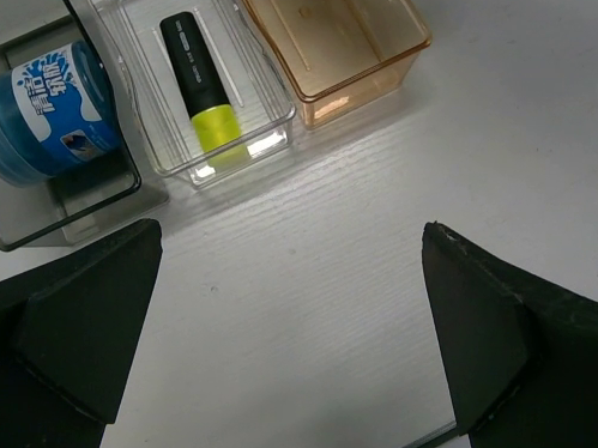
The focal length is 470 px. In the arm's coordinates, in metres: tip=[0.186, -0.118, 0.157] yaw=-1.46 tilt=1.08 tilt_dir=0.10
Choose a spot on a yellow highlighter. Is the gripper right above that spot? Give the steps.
Yellow highlighter: pixel (210, 110)
Where the gripper would land: (294, 252)
Offset right in the picture ≈ -0.054 m
Offset up in the picture ≈ 0.087 m
Picture right, in the arm's axes = (cos(yaw), sin(yaw)) = (cos(-1.46), sin(-1.46)) = (0.111, -0.994)
Picture up, in the arm's axes = (-sin(yaw), cos(yaw)) = (0.994, 0.111)
Move = offset right × picture right + offset up × picture up = -0.054 × (0.111, -0.994) + 0.087 × (0.994, 0.111) = (0.080, 0.063) m
Goal = tip + move = (0.186, -0.118) + (0.080, 0.063) = (0.266, -0.055) m
Length of the move = √(0.080² + 0.063²) = 0.102 m
Lined up (within 0.02 m)? 0.102 ≥ 0.02, so no
